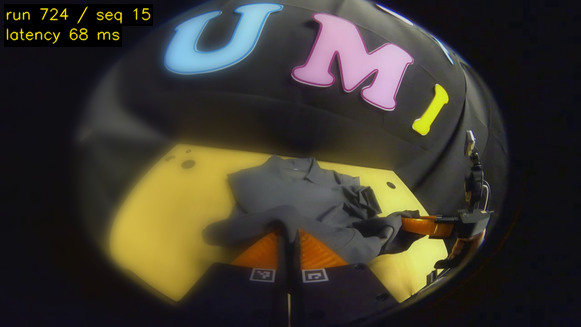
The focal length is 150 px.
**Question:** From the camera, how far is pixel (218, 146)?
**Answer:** 50.7 cm

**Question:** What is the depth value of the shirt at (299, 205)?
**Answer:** 35.0 cm

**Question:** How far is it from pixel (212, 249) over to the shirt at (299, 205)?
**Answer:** 23.5 cm

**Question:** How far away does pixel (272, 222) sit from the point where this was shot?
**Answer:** 14.4 cm

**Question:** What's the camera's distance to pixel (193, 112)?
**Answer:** 36.2 cm

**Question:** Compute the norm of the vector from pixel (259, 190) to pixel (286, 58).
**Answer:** 37.7 cm

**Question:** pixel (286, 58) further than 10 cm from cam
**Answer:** yes

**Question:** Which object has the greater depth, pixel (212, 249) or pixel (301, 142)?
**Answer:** pixel (301, 142)

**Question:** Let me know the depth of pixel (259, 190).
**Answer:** 32.0 cm

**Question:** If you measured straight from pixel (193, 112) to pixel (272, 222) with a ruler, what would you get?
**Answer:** 45.4 cm

